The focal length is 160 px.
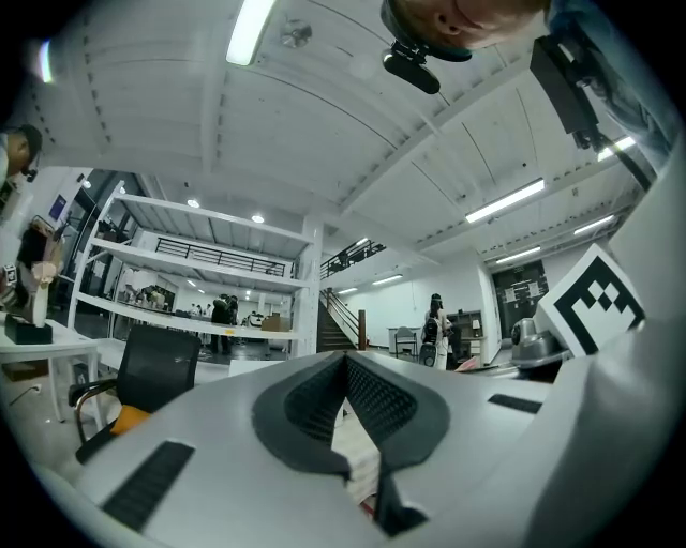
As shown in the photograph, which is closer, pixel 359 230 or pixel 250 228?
pixel 250 228

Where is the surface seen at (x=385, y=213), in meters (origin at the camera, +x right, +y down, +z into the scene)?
(0.699, -1.011, 2.568)

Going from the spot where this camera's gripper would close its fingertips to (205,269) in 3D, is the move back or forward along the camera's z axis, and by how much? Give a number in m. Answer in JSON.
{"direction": "forward", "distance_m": 0.814}

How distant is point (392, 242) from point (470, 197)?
154.2 centimetres

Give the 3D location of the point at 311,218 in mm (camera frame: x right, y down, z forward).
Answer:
(-442, -759, 2142)

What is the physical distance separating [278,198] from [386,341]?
4.678m

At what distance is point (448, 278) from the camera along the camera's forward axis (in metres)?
3.813

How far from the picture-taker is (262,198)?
6.094ft

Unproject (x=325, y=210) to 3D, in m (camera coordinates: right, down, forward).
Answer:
(-0.266, -0.932, 2.268)

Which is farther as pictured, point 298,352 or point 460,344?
point 460,344

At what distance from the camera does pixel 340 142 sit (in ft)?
4.797

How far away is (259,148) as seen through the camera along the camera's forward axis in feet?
4.742

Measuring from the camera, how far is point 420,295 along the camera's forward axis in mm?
4292

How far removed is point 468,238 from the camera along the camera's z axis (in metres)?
3.117

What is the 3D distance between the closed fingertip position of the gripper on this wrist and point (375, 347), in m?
5.409

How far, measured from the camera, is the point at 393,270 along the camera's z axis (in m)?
5.052

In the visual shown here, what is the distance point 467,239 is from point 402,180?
2484 millimetres

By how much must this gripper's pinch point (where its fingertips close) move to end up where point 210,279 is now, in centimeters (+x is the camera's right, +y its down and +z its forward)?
(-129.7, 0.6, 120.4)

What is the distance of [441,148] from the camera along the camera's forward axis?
1.381 meters

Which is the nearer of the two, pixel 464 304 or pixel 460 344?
pixel 460 344

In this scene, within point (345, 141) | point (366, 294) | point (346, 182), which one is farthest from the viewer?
point (366, 294)

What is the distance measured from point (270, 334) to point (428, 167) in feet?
7.956

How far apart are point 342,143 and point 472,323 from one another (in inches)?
166.36

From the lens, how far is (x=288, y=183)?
6.550 ft

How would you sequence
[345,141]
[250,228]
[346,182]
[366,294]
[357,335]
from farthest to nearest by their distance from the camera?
[366,294], [357,335], [346,182], [345,141], [250,228]

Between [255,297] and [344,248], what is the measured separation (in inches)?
133.79

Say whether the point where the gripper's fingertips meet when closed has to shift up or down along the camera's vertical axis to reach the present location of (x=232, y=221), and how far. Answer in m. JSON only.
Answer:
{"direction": "up", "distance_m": 0.470}
